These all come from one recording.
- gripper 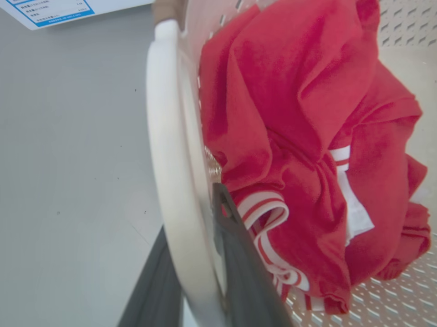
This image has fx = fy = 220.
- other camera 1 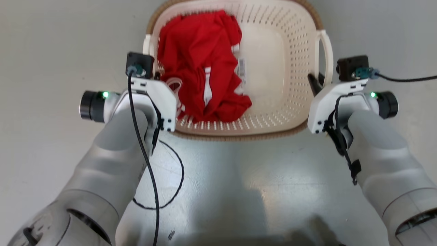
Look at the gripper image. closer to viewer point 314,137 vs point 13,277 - point 314,137
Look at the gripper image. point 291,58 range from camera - 12.2 cm
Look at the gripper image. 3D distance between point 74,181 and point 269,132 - 20.0 cm
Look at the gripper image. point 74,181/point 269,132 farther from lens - point 74,181
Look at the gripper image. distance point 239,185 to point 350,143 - 8.2 cm
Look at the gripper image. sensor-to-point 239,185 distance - 12.3 cm
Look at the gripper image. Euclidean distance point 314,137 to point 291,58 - 4.6 cm
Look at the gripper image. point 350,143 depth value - 14.8 cm
